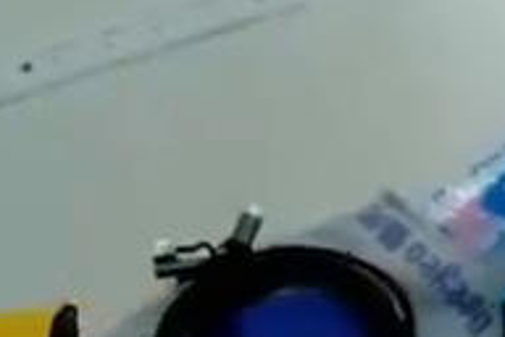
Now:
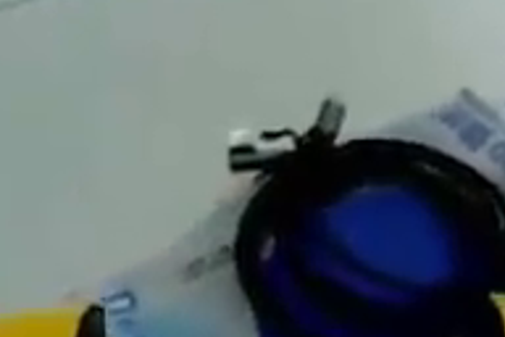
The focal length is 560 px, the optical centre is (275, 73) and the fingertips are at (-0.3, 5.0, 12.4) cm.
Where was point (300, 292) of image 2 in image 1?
out of view
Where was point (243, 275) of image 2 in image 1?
out of view
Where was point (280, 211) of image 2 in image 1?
[198, 316]
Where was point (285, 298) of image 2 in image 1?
out of view
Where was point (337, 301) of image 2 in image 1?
out of view
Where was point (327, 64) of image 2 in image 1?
[268, 164]
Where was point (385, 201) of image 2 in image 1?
[303, 302]
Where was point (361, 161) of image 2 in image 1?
[278, 267]
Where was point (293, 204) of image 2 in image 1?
[213, 306]
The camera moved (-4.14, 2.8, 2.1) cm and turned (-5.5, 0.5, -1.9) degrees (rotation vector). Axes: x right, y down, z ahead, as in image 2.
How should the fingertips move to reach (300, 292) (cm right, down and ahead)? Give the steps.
Match in image 1: out of view, so can't triangulate
Depth: about 18.8 cm
Right of the camera: about 0.9 cm
Down from the camera: about 7.8 cm
From the fingertips = (right, down, depth) - fingertips = (0.9, 7.8, 18.8) - (-0.3, 5.0, 12.4) = (1.2, 2.8, 6.4) cm
If I closed now, would that point be between the fingertips? no
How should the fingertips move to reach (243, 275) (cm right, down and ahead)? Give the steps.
Match in image 1: out of view, so can't triangulate
Depth: about 18.9 cm
Right of the camera: about -1.1 cm
Down from the camera: about 7.1 cm
From the fingertips = (right, down, depth) - fingertips = (-1.1, 7.1, 18.9) - (-0.3, 5.0, 12.4) = (-0.8, 2.1, 6.5) cm
If I closed now, would that point be between the fingertips? no
